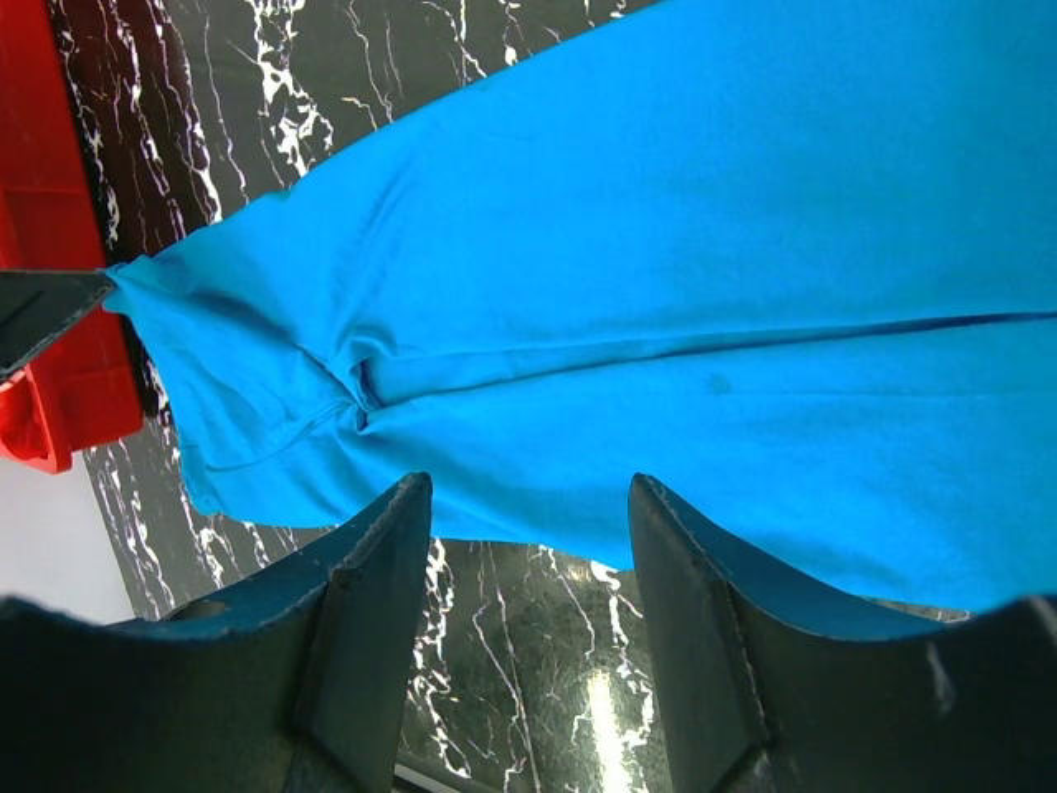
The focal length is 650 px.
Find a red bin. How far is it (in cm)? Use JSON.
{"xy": [75, 400], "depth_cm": 51.5}
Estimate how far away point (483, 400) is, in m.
0.33
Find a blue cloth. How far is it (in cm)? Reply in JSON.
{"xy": [724, 248], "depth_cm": 24.3}
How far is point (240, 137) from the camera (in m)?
0.40
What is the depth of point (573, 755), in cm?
37.2
